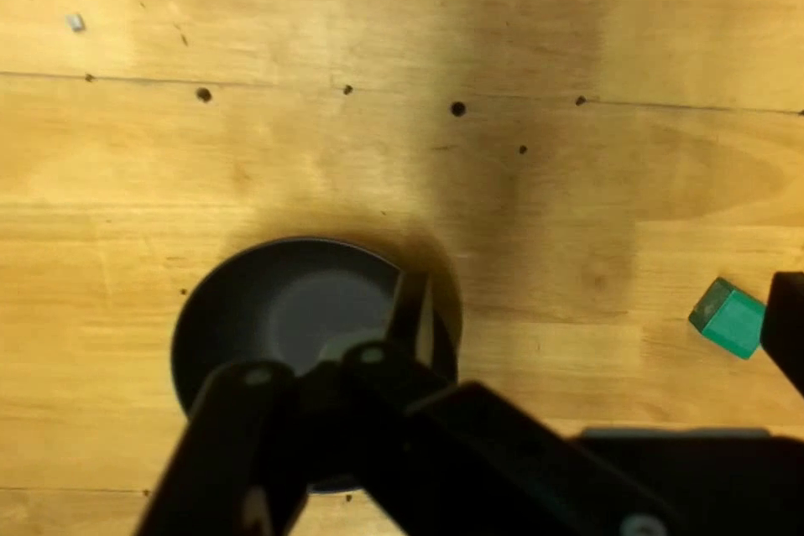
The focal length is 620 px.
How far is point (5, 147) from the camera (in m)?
0.397
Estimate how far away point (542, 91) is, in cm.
39.1
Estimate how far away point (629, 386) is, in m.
0.448
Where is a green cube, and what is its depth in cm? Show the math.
Position in the image: (728, 311)
Edges: (716, 343), (747, 294)
Apparent size = sqrt((747 - 716)^2 + (343 - 294)^2) = 58 px
True size: about 3.9 cm
Distance = focal length * true size / apparent size = 620 * 3.9 / 58 = 41.7 cm
